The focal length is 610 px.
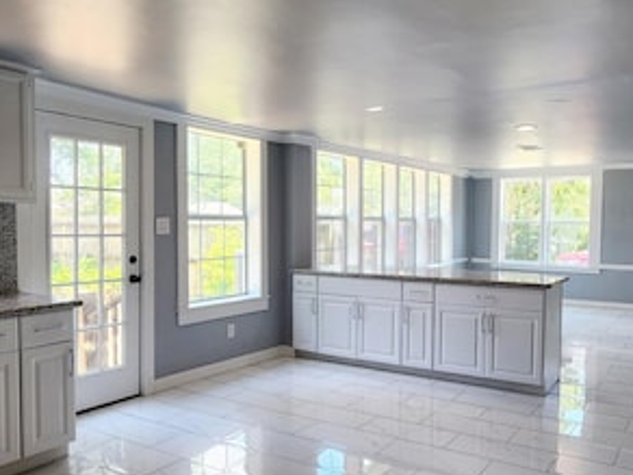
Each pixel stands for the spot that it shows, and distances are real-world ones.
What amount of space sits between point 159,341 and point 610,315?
5.79 m

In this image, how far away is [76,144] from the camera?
4021mm

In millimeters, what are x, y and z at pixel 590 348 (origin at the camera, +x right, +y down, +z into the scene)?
(2682, 1078, 5760)

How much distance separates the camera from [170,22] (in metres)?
2.55

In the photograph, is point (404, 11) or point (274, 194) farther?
point (274, 194)

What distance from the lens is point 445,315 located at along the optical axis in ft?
15.4

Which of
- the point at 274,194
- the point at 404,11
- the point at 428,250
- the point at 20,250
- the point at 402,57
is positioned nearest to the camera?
the point at 404,11

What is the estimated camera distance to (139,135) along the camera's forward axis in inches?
171

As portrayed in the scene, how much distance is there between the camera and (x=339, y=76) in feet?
11.1

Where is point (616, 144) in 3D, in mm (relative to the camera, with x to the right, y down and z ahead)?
(3006, -931, 5922)

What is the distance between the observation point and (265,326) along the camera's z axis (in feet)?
17.9

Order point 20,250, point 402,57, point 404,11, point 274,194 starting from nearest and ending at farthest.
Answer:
1. point 404,11
2. point 402,57
3. point 20,250
4. point 274,194

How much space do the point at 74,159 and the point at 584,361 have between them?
4.38m

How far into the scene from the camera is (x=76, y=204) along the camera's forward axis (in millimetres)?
4024

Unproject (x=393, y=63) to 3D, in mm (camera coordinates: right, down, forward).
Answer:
(396, -872, 3085)

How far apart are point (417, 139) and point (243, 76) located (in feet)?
9.08

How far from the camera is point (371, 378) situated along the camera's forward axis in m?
4.82

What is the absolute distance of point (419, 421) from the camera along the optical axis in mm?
3756

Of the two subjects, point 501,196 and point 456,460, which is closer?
point 456,460

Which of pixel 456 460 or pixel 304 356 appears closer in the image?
pixel 456 460

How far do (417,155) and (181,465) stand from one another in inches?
191

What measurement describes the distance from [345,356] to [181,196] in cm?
192

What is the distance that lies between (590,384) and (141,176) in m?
3.63
